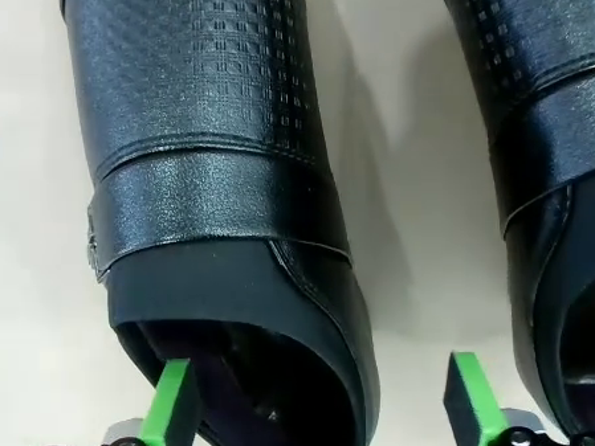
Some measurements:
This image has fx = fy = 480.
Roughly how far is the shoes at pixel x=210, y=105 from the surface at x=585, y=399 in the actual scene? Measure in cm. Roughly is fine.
About 17 cm
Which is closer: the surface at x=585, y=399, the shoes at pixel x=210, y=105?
The shoes at pixel x=210, y=105
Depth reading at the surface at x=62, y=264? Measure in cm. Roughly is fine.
About 24 cm
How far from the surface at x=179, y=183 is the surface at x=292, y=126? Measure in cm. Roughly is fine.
About 3 cm
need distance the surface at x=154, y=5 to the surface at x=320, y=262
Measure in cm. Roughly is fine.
About 8 cm
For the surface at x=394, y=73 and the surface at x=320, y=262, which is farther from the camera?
The surface at x=394, y=73
